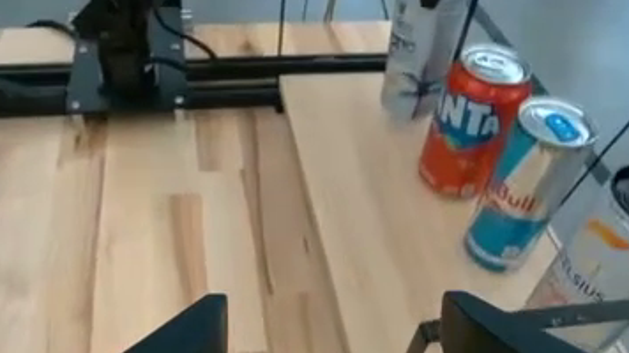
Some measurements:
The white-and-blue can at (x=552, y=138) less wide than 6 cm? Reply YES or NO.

YES.

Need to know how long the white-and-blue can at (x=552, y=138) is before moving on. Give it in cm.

Approximately 13.6 cm.

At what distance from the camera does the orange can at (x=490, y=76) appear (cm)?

Approximately 42.9 cm.

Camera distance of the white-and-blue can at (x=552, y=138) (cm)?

Approximately 36.4 cm.

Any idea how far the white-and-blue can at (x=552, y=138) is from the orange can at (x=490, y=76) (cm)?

Approximately 8.7 cm.

